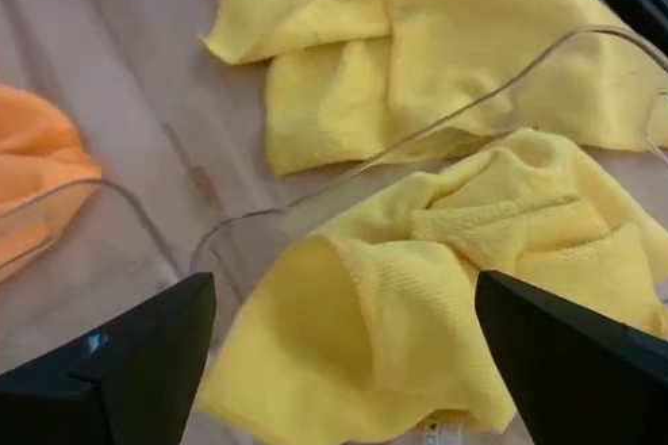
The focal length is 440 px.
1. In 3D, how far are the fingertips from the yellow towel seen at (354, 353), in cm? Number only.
11.1
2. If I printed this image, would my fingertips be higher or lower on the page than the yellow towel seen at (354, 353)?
higher
